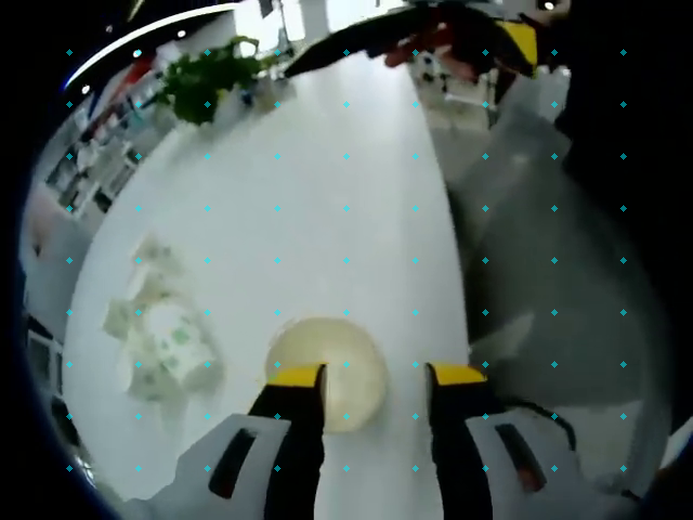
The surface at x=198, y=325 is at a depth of 214 mm.
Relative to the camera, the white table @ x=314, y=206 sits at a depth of 291 mm.
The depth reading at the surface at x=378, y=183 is 306 mm.
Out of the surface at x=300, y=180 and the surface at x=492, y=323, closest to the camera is the surface at x=492, y=323.
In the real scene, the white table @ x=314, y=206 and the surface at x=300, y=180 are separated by 69 mm, point to point.
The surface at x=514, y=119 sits 180 mm from the camera.
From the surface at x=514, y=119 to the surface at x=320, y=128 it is 372 mm.
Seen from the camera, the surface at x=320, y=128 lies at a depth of 409 mm.
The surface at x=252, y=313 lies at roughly 221 mm from the camera.
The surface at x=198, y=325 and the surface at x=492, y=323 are 334 mm apart.
